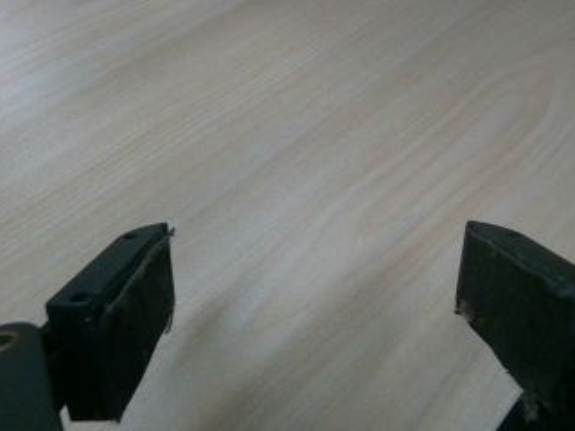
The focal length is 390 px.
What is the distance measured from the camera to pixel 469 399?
0.370 feet

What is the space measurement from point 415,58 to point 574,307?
0.148 metres

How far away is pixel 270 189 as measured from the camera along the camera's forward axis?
14.3 centimetres

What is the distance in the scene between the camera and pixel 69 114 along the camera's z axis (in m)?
0.156

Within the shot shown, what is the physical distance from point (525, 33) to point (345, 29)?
9.0 centimetres

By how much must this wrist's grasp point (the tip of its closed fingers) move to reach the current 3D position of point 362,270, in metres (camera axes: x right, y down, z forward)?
(0.016, 0.011, 0.017)

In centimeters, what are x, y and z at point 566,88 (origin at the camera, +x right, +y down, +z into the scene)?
(12.6, -5.7, 17.5)

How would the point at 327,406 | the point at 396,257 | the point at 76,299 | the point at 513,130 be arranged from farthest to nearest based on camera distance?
the point at 513,130 > the point at 396,257 > the point at 327,406 > the point at 76,299

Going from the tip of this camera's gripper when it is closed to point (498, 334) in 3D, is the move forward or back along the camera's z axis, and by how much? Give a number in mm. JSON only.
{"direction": "back", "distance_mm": 33}

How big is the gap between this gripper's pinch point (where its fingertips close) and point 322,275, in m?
0.020

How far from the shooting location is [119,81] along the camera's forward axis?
0.543ft

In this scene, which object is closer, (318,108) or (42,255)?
(42,255)

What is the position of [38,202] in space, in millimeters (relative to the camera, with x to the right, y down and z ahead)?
(-88, -5, 137)

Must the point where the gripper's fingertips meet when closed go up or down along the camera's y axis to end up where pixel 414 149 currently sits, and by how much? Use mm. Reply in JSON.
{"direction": "up", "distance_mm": 34}

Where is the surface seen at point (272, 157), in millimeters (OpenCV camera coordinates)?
(-6, -22, 150)

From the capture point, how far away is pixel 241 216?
13.8cm

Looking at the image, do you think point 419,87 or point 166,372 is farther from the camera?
point 419,87

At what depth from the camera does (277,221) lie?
0.137m

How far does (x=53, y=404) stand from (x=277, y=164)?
112 mm

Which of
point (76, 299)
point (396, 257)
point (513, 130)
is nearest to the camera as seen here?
point (76, 299)

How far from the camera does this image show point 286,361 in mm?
115

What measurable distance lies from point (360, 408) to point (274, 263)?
5.0 centimetres

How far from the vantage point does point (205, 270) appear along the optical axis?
0.128 meters

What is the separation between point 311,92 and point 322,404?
0.121m

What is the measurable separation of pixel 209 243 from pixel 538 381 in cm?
9.7

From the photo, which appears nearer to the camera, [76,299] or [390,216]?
[76,299]

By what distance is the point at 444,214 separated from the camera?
141 millimetres
